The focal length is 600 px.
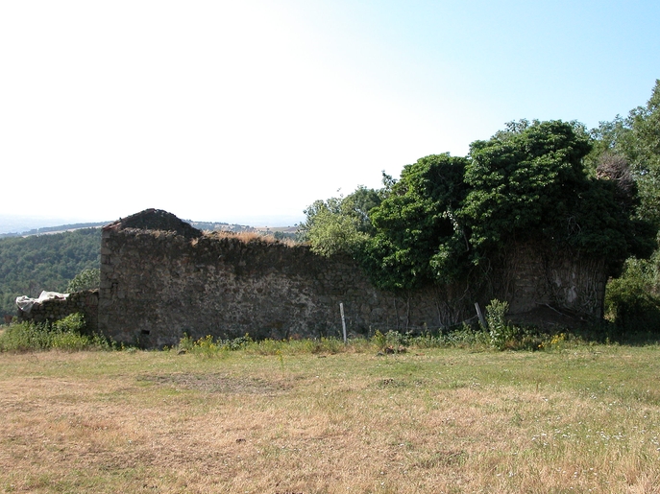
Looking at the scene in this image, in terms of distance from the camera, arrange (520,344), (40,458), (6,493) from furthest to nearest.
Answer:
(520,344) → (40,458) → (6,493)

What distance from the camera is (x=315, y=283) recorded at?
15634 millimetres

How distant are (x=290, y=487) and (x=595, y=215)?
38.2 feet

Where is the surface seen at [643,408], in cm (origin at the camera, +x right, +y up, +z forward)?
(385, -198, 745)

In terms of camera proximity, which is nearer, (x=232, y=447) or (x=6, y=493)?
(x=6, y=493)

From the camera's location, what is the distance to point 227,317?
15.7 metres

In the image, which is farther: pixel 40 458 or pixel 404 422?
pixel 404 422

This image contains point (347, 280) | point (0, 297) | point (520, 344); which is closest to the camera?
point (520, 344)

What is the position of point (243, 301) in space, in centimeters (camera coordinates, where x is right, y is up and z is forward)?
(-226, -143, 1571)

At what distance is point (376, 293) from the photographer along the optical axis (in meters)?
15.6

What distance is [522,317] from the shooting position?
1482 cm

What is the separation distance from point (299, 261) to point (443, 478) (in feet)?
35.4

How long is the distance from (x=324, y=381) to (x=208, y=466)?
425 centimetres

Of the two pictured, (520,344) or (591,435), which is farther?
(520,344)

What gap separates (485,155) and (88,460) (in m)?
11.6

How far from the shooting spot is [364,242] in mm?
15777

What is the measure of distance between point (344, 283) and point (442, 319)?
105 inches

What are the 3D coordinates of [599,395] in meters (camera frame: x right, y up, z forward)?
(3.64, -2.01, 8.17)

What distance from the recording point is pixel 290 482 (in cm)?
517

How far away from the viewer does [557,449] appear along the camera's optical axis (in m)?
5.74

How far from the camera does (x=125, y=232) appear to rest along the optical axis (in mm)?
16025

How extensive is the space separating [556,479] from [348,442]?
83.5 inches

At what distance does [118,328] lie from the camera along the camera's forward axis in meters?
16.0
